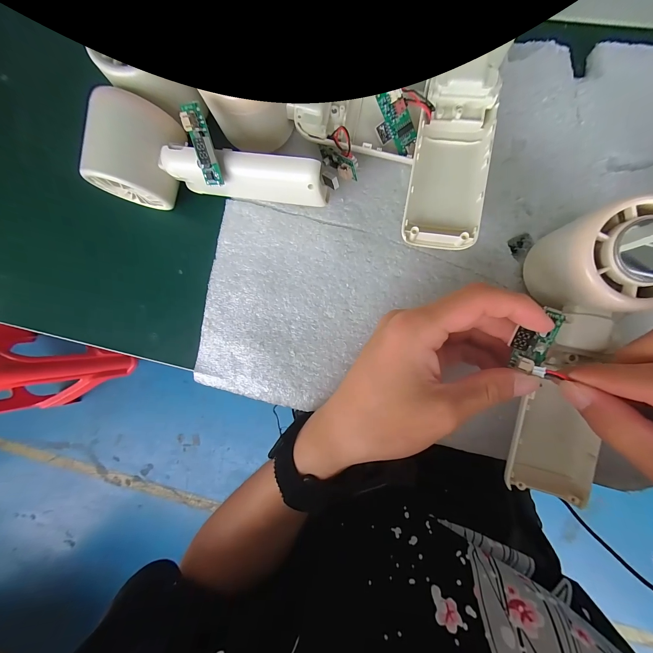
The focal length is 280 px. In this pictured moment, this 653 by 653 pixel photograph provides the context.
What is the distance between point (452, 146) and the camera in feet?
0.570

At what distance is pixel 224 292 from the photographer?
0.688ft

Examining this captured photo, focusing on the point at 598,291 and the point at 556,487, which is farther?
the point at 556,487

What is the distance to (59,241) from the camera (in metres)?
0.337

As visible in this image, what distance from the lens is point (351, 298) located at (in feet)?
0.656

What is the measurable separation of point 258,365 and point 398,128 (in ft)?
0.610

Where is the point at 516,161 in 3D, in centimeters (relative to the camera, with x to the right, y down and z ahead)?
(12.8, -11.2, 18.8)

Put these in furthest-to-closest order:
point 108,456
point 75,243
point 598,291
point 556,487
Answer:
1. point 108,456
2. point 75,243
3. point 556,487
4. point 598,291

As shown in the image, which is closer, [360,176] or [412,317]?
[412,317]

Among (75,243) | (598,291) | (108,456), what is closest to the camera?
(598,291)

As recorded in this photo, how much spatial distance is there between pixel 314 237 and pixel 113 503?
4.541ft

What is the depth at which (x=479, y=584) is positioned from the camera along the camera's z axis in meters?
0.186

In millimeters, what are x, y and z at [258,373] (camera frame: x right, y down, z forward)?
(-51, 36, 210)

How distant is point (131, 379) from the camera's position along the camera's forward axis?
1065 mm

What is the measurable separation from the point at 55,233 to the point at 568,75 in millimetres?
510

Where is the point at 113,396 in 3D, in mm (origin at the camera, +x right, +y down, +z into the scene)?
(-810, 267, 1060)

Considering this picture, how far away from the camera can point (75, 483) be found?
950 millimetres

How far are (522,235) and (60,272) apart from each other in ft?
1.592

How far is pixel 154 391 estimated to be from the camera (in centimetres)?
111.0

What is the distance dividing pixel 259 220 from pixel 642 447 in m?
0.243

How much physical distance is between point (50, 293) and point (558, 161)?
492 mm

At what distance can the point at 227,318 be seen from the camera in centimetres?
21.2

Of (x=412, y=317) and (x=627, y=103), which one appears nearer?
(x=412, y=317)
